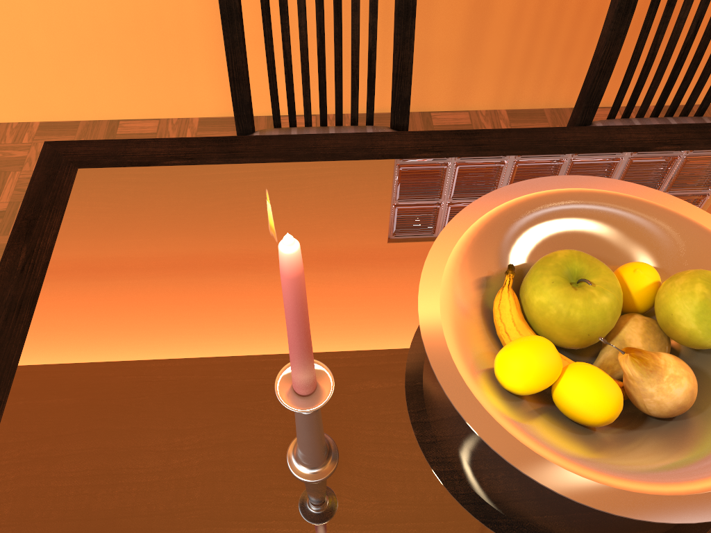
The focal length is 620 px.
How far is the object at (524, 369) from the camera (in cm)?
49.3
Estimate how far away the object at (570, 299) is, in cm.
55.5
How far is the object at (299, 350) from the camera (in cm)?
38.8
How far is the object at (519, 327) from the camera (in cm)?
53.3
